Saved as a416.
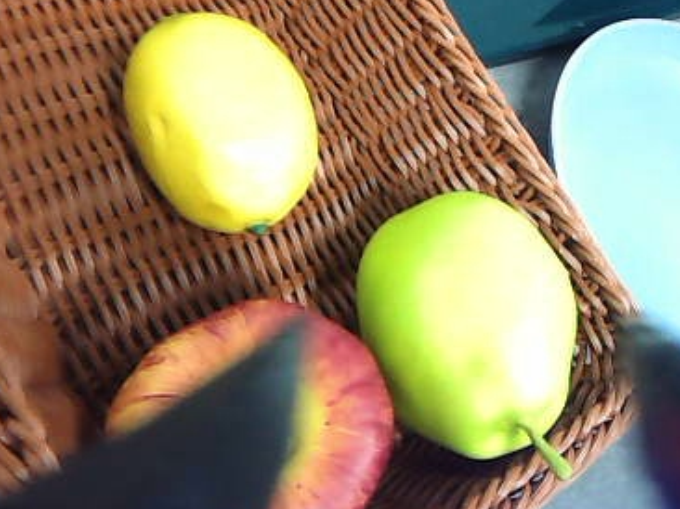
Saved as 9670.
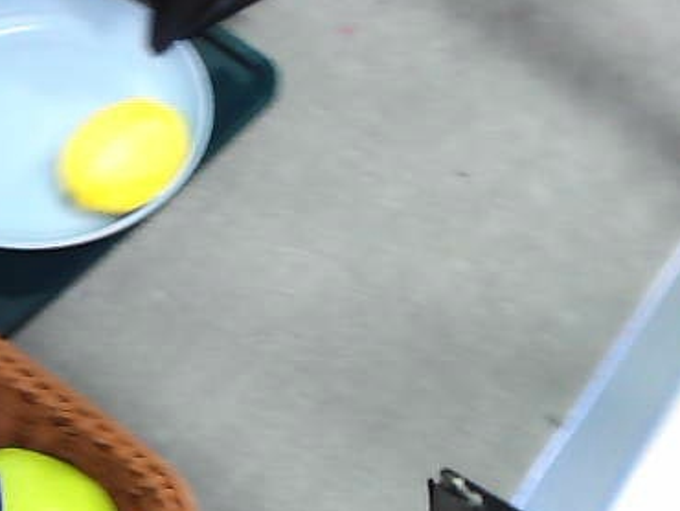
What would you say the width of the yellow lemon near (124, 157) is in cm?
~8.0 cm.
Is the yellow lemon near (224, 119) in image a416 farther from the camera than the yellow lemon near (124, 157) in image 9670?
No.
